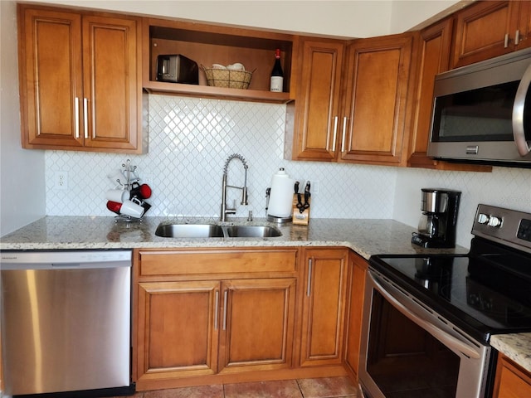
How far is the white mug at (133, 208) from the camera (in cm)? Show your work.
Endpoints: (120, 207), (144, 212)
Actual size ≈ 15.3 cm
Size in pixels = √((144 − 120)² + (212 − 207)²) = 25 px
Focal length ≈ 370 px
Depth = focal length × actual size / size in pixels = 370 × 15.3 / 25 = 226.4 cm
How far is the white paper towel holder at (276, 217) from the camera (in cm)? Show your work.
Endpoints: (270, 187), (270, 222)
Actual size ≈ 23.9 cm
Size in pixels = 222 − 187 = 35 px
Depth = focal length × actual size / size in pixels = 370 × 23.9 / 35 = 252.7 cm
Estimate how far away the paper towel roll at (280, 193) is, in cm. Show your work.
Endpoints: (283, 167), (277, 218)
Actual size ≈ 35.1 cm
Size in pixels = √((283 − 277)² + (218 − 167)²) = 51 px
Depth = focal length × actual size / size in pixels = 370 × 35.1 / 51 = 254.6 cm
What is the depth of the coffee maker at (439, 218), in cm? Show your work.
Endpoints: (440, 188), (433, 248)
Actual size ≈ 34.2 cm
Size in pixels = √((440 − 433)² + (248 − 188)²) = 60 px
Depth = focal length × actual size / size in pixels = 370 × 34.2 / 60 = 210.9 cm
